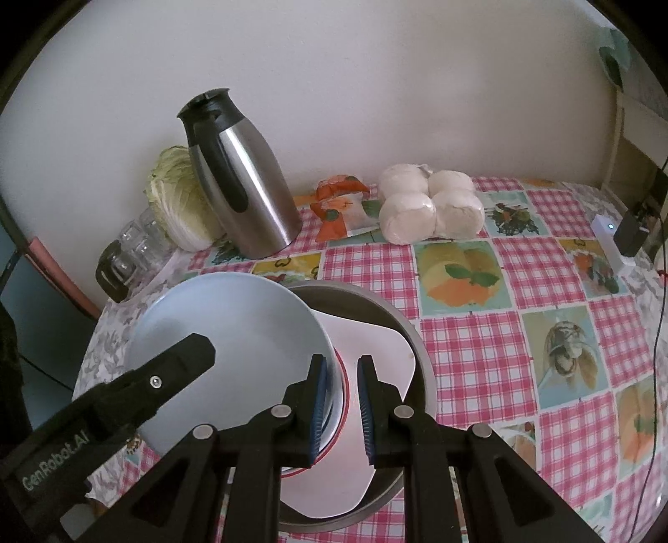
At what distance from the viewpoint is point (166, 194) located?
1.082 ft

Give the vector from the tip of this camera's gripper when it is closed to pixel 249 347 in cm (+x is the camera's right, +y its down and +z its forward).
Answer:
(-5.5, -0.4, 1.8)

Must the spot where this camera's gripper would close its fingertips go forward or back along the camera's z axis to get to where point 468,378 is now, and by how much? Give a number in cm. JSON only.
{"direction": "forward", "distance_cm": 9.6}

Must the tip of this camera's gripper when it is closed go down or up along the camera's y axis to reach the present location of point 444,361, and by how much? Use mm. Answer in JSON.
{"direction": "down", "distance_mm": 33}

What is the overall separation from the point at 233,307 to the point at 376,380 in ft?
0.315

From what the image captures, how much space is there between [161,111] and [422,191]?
55.8 cm

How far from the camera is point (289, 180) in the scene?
0.502 m

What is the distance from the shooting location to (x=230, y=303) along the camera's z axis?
0.477 ft

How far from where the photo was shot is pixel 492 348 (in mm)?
236

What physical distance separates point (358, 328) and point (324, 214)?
0.681ft

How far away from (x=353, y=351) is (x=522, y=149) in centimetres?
52.7

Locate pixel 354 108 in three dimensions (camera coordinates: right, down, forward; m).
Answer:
(0.029, -0.334, 0.374)

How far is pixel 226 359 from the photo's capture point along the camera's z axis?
14.5cm

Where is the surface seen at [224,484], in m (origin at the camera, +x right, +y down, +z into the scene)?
(-0.036, 0.060, 0.058)

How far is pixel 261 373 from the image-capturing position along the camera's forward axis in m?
0.143

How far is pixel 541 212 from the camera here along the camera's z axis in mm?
327

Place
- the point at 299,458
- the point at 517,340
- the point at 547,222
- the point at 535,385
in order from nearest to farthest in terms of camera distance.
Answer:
1. the point at 299,458
2. the point at 535,385
3. the point at 517,340
4. the point at 547,222

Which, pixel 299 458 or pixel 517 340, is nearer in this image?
pixel 299 458

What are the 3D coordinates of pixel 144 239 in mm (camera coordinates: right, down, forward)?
(-408, -116, 416)

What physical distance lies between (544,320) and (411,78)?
429mm

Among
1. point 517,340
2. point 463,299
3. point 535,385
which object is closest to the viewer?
point 535,385

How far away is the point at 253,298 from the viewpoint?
5.72 inches

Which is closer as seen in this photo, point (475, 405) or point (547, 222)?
point (475, 405)

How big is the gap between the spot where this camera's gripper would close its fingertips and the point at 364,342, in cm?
9.2

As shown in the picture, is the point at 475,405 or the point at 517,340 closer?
the point at 475,405

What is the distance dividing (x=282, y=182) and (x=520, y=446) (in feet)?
1.497

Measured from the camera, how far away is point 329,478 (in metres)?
0.157
